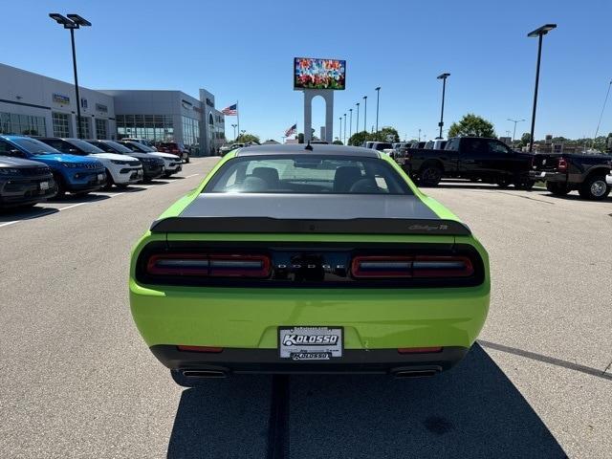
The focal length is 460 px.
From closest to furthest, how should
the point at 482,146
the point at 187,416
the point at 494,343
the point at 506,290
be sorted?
1. the point at 187,416
2. the point at 494,343
3. the point at 506,290
4. the point at 482,146

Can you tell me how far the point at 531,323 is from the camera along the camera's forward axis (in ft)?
13.5

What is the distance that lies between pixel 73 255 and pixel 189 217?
4.82m

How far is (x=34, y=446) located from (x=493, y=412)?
8.42ft

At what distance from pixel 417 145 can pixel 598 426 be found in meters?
31.2

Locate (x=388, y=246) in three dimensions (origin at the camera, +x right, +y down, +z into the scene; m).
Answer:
(0.42, 0.09, 2.34)

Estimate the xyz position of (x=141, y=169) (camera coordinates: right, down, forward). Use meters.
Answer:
(-5.89, -2.13, 16.34)

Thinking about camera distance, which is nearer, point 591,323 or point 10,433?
point 10,433

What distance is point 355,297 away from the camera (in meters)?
2.26

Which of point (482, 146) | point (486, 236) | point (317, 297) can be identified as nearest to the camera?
point (317, 297)

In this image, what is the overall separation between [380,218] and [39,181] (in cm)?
999

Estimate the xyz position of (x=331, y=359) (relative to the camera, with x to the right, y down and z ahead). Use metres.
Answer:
(0.13, 0.66, 2.34)

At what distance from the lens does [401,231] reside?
2354 millimetres

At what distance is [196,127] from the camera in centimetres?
7838

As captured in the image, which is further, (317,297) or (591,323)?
(591,323)

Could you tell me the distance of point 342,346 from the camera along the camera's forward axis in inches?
91.2

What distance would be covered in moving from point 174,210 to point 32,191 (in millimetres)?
8829

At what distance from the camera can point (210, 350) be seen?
2.36 meters

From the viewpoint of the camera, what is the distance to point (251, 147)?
4242 mm

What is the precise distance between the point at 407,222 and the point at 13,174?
9.75m

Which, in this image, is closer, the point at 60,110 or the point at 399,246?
the point at 399,246

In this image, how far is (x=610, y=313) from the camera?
4.44 metres

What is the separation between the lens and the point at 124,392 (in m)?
2.93
